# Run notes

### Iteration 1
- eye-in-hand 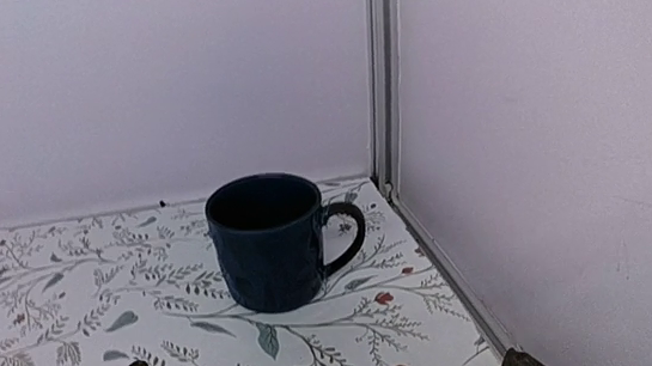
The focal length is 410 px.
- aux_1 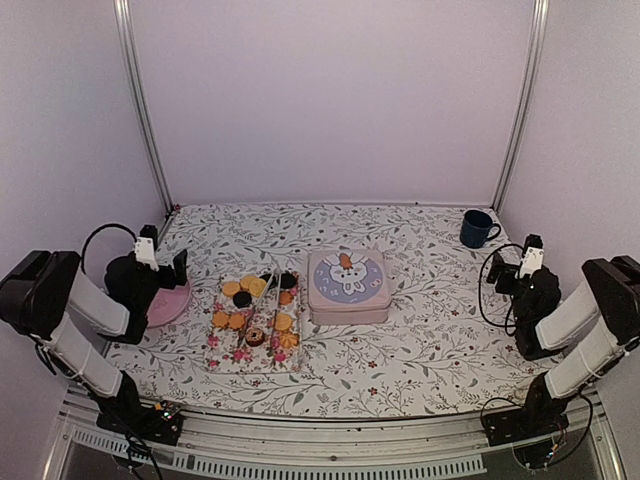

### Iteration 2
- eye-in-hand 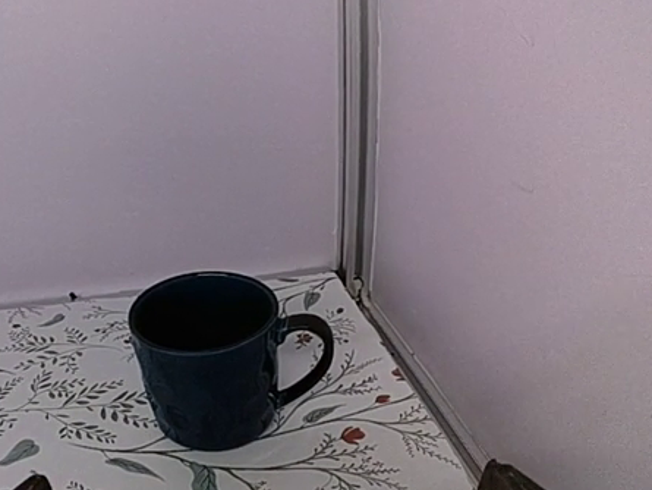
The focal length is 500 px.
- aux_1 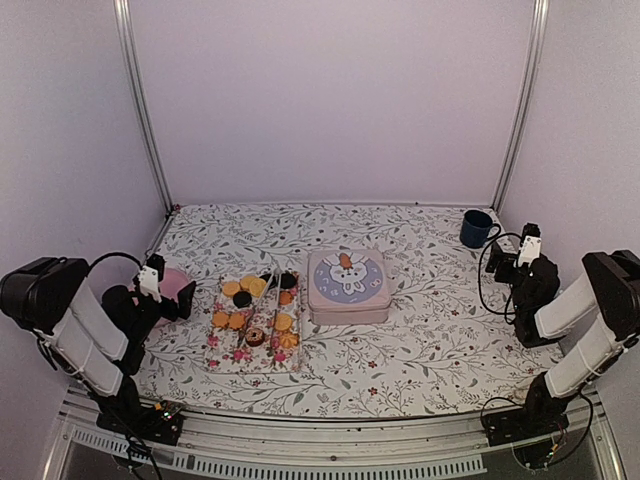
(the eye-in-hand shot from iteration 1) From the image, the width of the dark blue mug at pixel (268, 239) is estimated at 0.11 m.
